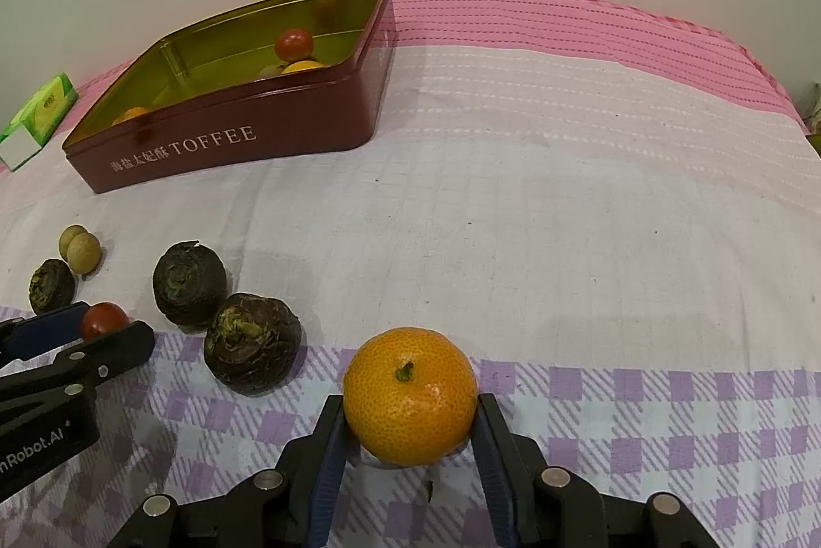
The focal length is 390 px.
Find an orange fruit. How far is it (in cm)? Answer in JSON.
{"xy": [410, 386], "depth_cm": 10.1}
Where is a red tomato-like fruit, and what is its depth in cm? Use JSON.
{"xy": [295, 46], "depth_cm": 23.4}
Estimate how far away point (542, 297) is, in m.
0.145
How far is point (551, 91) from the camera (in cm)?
20.7
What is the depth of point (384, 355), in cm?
10.7
